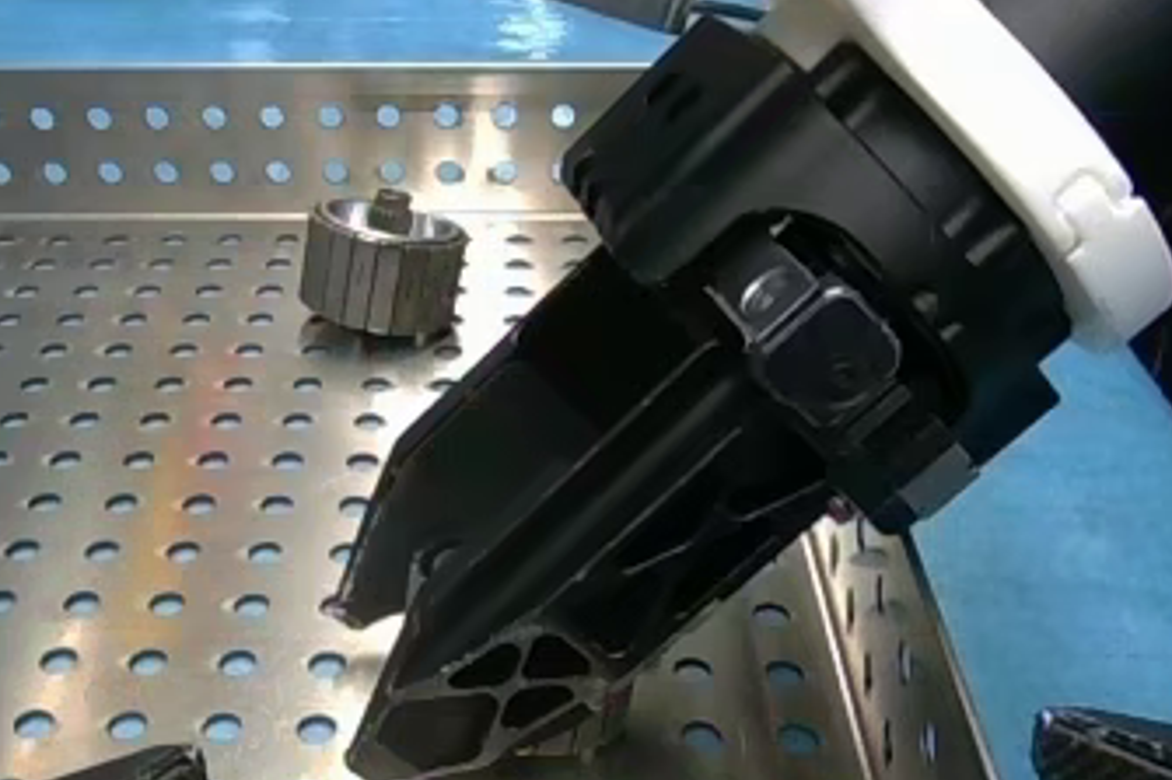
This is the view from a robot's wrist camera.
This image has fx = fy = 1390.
**gripper aperture needed for the metal roller? Round it.**
4 cm.

**Camera distance of the metal roller? Round it.**
30 cm.

